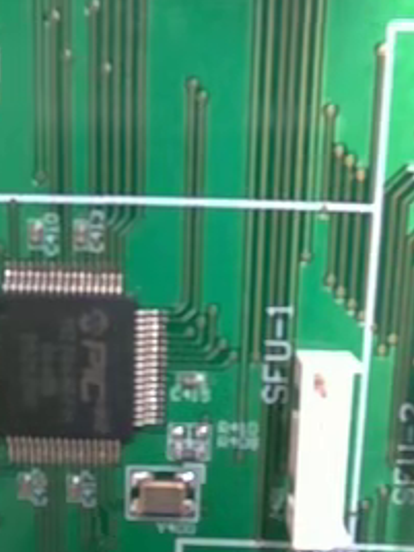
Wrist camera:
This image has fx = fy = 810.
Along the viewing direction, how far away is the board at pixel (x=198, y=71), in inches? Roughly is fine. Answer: 2
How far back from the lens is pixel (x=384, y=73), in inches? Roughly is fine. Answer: 2
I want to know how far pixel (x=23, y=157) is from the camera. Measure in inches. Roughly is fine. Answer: 2
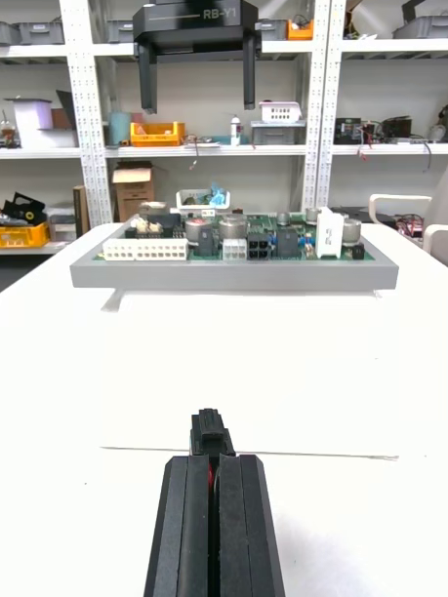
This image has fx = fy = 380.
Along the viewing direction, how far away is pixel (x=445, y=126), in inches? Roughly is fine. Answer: 102
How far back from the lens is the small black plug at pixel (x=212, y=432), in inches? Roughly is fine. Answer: 5
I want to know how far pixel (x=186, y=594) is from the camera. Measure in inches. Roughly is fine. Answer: 3
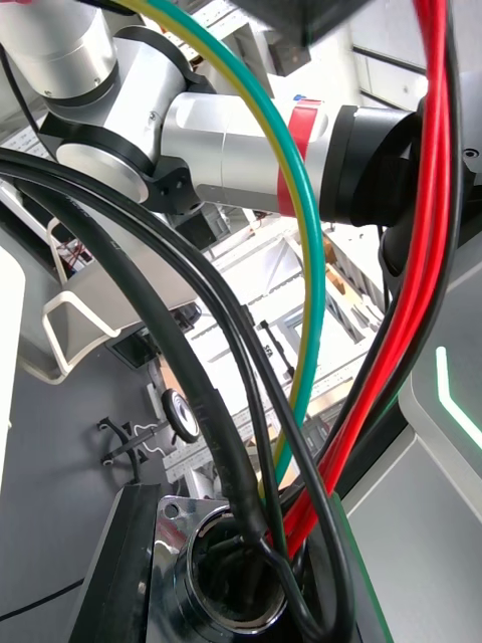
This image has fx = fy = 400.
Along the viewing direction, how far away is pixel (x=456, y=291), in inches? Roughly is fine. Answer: 6
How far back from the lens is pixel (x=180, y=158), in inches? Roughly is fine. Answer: 14
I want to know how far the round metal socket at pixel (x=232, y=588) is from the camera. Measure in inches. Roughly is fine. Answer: 3
